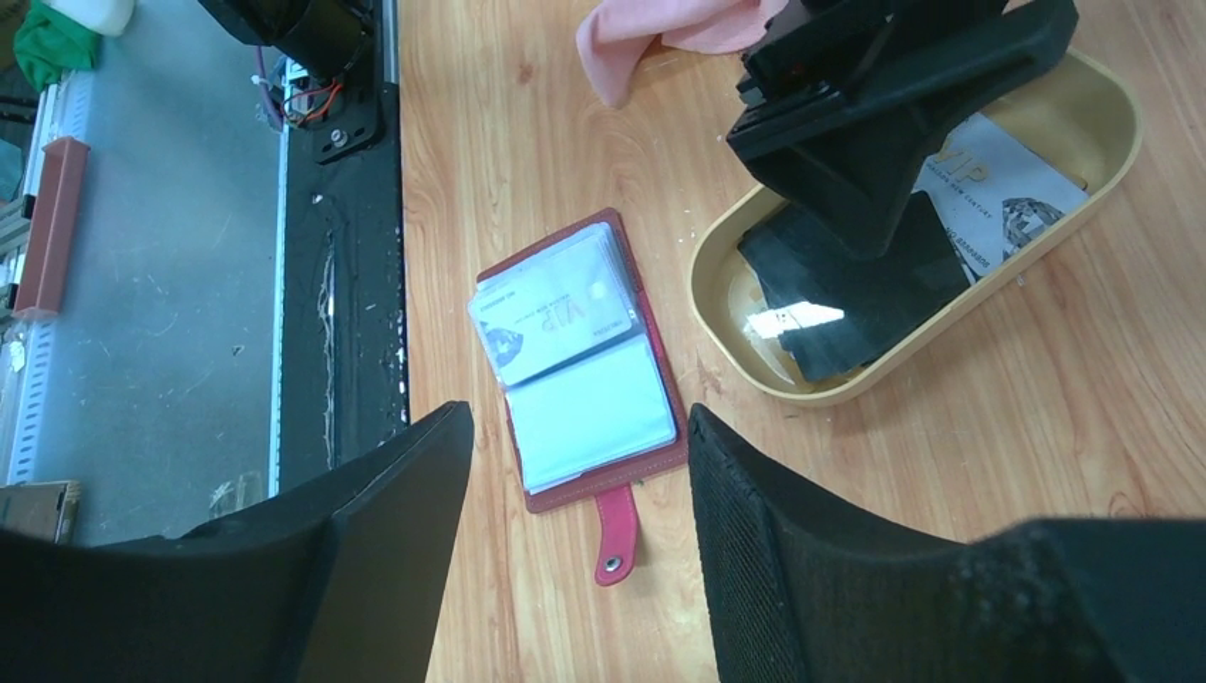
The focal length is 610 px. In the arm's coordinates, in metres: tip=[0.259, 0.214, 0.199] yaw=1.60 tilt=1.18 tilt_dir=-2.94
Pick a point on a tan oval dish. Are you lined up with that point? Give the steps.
Tan oval dish: pixel (1070, 114)
Where the gripper would land if it went straight down: (725, 470)
Error right in the image ~ 0.168 m
Error up in the image ~ 0.151 m
Image right, in the arm's axes = (cos(yaw), sin(yaw)) = (cos(1.60), sin(1.60)) = (-0.029, 1.000)
Image up, in the arm's axes = (-sin(yaw), cos(yaw)) = (-1.000, -0.029)
Move = error right * image right + error up * image up = 0.168 * (-0.029, 1.000) + 0.151 * (-1.000, -0.029) = (-0.156, 0.164) m
New position = tip + move = (0.259, 0.214) + (-0.156, 0.164) = (0.103, 0.378) m
Length of the move = sqrt((-0.156)**2 + 0.164**2) = 0.226 m
Lined up (within 0.02 m)? 0.226 >= 0.02, so no
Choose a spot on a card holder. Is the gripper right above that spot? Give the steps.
Card holder: pixel (605, 483)
Where the gripper would land if it went straight down: (725, 470)
Error right in the image ~ -0.064 m
Error up in the image ~ -0.006 m
Image right, in the arm's axes = (cos(yaw), sin(yaw)) = (cos(1.60), sin(1.60)) = (-0.029, 1.000)
Image up, in the arm's axes = (-sin(yaw), cos(yaw)) = (-1.000, -0.029)
Move = error right * image right + error up * image up = -0.064 * (-0.029, 1.000) + (-0.006) * (-1.000, -0.029) = (0.008, -0.064) m
New position = tip + move = (0.259, 0.214) + (0.008, -0.064) = (0.267, 0.150) m
Length of the move = sqrt(0.008**2 + (-0.064)**2) = 0.064 m
Lined up (within 0.02 m)? 0.064 >= 0.02, so no
